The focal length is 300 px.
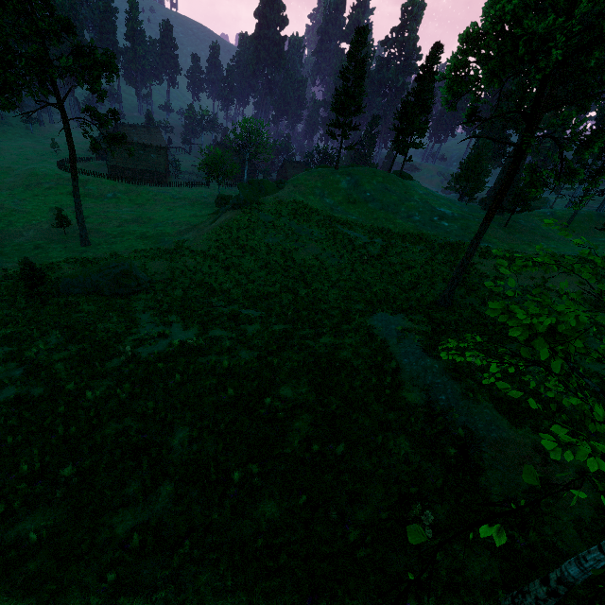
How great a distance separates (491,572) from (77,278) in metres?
28.6

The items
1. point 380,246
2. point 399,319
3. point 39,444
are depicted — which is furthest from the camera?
point 380,246

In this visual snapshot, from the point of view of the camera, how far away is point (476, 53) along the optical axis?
1309cm

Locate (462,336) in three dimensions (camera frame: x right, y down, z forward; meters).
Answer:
(8.70, 1.82, 16.42)

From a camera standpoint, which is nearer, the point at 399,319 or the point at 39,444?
the point at 39,444

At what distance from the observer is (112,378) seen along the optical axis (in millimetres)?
11742

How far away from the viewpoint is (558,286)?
2342cm

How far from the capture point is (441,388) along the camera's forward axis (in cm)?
1126

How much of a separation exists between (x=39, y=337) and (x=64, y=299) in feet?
22.5

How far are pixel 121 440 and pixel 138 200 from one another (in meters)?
61.4

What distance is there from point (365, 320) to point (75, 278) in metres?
22.4

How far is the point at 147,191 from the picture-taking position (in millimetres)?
62719

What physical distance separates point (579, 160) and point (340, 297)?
5386 centimetres

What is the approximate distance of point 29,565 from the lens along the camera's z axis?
554 cm

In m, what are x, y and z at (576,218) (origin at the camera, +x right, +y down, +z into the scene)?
(52.08, -15.92, 57.56)

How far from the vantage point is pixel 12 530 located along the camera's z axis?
19.9 ft

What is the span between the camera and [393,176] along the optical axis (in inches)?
1874

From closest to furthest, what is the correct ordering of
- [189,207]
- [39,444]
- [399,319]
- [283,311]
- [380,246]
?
[39,444] < [399,319] < [283,311] < [380,246] < [189,207]

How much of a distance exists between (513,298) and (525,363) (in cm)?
1993

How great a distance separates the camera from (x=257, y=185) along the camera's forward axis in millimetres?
39406

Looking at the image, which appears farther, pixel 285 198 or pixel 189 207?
pixel 189 207

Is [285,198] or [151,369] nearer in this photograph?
[151,369]

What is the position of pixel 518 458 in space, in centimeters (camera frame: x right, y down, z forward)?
(590, 427, 826)
